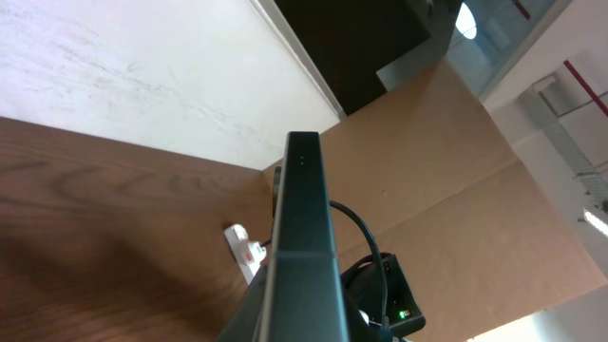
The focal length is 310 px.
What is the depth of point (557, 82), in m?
3.259
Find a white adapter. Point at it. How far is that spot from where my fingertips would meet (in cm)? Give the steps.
Where the fingertips would meet: pixel (303, 280), depth ≈ 9.5 cm
White adapter: pixel (248, 251), depth ≈ 72.1 cm
Forward = object depth − fingertip depth = 72.1 − 9.5 = 62.6 cm
Right of the fingertips ≈ -13.5 cm
Down from the fingertips ≈ 15.3 cm
Straight-line distance = √(forward² + right² + down²) = √(62.6² + (-13.5)² + 15.3²) = 65.8 cm
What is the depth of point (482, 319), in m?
0.942
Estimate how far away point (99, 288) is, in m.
0.407
